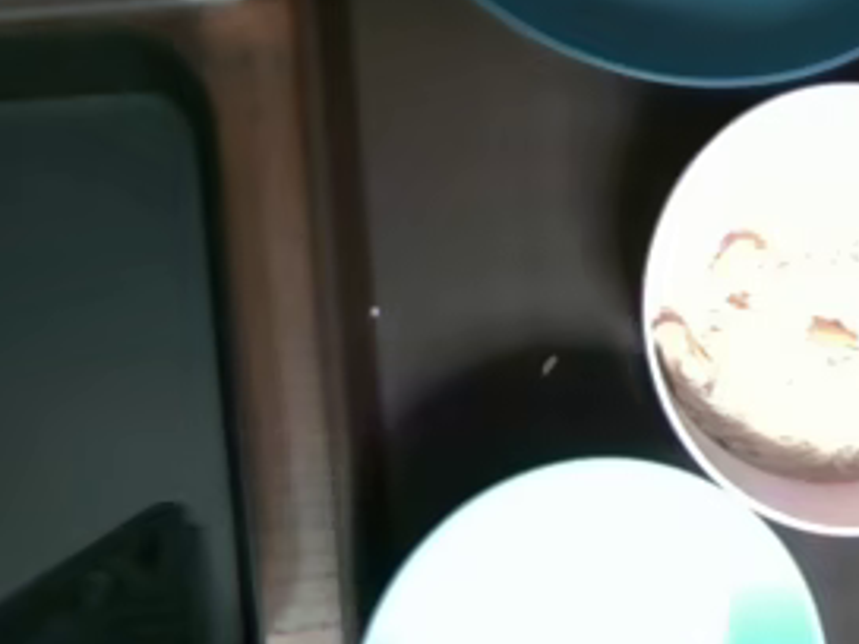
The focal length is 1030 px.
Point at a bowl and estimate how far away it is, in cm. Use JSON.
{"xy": [595, 626], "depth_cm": 29.3}
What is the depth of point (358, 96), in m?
0.296
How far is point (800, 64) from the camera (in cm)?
27.8
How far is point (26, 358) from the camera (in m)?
0.272
